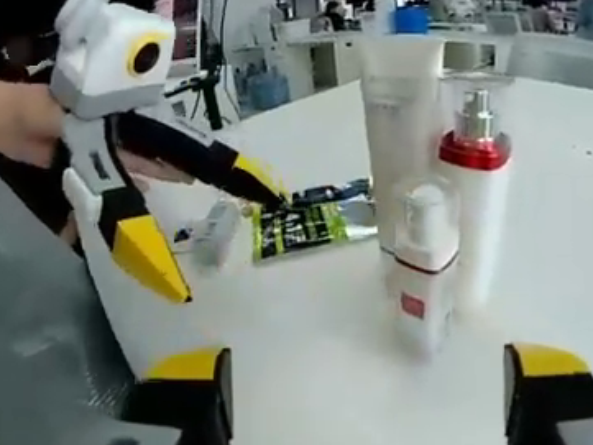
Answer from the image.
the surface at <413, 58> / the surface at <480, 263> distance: 132 mm
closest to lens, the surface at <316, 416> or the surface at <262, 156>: the surface at <316, 416>
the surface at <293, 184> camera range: 454 mm
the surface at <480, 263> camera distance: 192 mm
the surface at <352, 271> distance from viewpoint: 291 mm
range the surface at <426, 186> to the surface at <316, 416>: 149 mm
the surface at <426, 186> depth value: 154 mm
